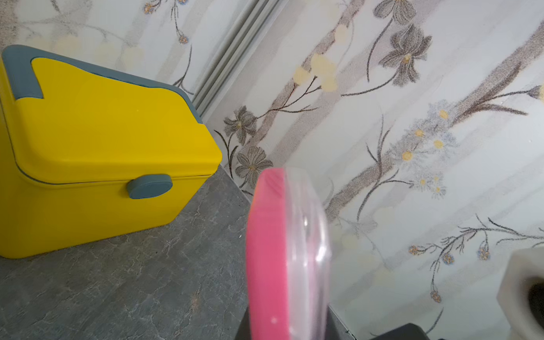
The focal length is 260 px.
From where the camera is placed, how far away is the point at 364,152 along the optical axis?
0.546 m

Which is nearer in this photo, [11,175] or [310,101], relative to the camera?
[11,175]

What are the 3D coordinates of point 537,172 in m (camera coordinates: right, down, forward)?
(0.465, 0.003, 0.429)

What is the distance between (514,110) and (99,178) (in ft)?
2.035

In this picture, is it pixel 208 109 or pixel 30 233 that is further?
pixel 208 109

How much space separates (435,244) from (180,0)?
2.132ft

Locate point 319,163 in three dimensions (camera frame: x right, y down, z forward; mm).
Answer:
(111, -14, 592)

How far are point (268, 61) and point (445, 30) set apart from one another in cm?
36.3

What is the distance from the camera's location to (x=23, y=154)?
21.8 cm

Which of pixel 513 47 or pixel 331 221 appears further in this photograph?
pixel 331 221

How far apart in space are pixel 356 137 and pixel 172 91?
36.7 cm

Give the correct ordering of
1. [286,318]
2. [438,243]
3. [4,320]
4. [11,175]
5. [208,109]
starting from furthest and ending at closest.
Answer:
[208,109] > [438,243] > [4,320] > [11,175] > [286,318]

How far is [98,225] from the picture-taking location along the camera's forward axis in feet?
1.040

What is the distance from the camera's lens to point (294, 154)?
24.21 inches

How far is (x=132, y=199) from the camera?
311 mm

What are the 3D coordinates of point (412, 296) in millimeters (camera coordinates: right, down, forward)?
(300, 250, 550)

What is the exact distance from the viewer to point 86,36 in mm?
402

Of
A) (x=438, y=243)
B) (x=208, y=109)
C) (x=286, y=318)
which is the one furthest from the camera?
(x=208, y=109)

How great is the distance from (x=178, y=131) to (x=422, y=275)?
53.7 centimetres

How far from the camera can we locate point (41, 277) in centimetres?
29.2

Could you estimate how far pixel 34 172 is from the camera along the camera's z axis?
219mm

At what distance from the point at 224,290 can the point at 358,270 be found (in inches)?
12.55

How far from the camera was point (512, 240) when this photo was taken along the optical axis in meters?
0.459
